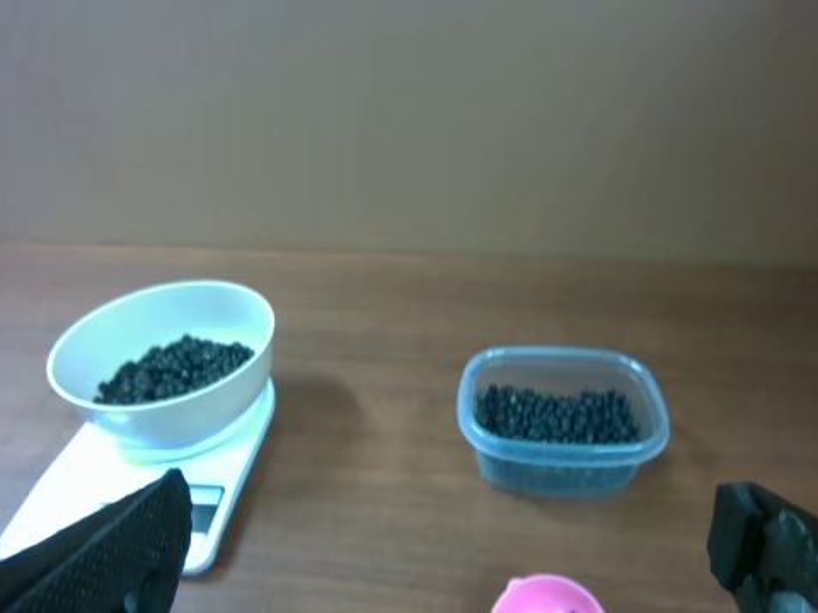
Q1. Moving forward 60 centimetres along where it's aimed, does the hand stay short of the scale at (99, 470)?
A1. no

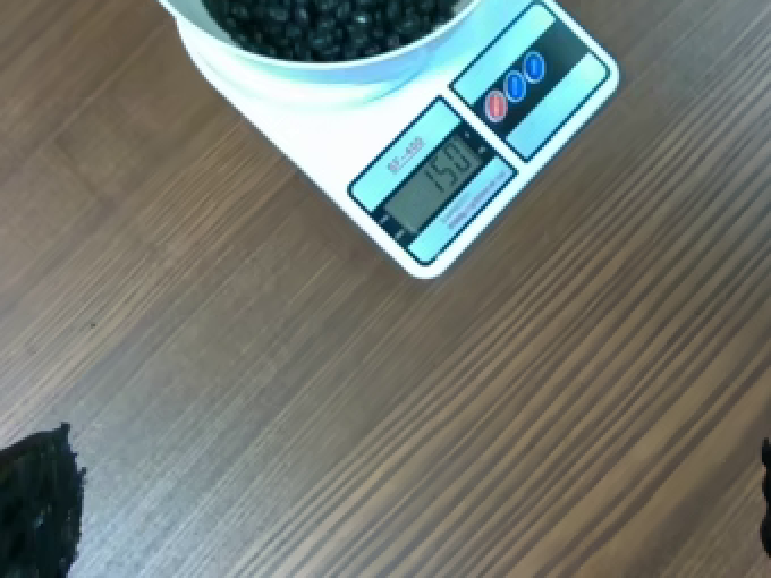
Q2. Moving forward 10 centimetres along where it's aimed, does the hand stay short of the scale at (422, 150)?
A2. yes

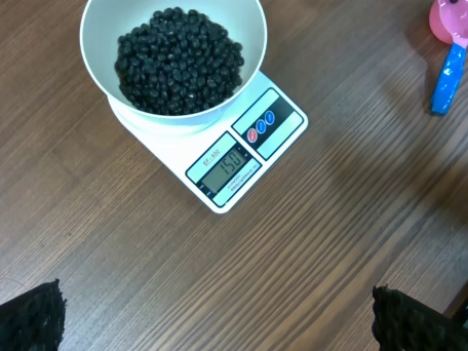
Q3. Moving forward 70 centimetres along where it's aimed, does the hand stay short of the bowl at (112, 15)?
A3. no

